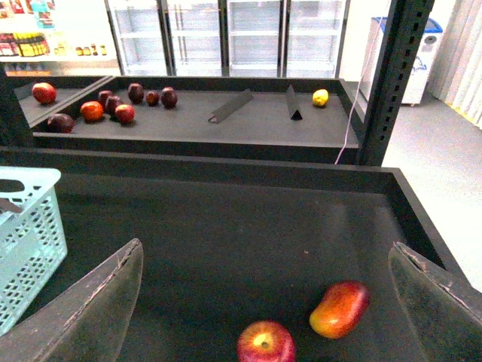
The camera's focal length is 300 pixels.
Does a forward translation of 100 millimetres carry the gripper's fingertips past the point level with the elongated fruit located at (339, 309)? Yes or no?
No.
Horizontal position check: is the elongated fruit located at (339, 309) right or left of the apple located at (265, 343) in the image?
Right.
Does 300 millimetres of forward motion undershoot the apple located at (265, 343), in terms of where the gripper's fingertips end up? Yes or no?
No.
